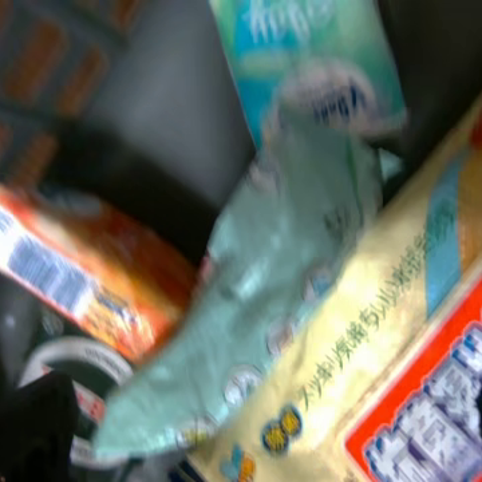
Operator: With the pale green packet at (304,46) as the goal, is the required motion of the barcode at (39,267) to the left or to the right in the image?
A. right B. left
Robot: A
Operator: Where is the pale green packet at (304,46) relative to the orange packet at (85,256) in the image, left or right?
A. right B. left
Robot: A
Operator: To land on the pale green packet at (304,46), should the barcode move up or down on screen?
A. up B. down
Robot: A
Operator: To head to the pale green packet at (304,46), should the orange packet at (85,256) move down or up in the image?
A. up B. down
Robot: A
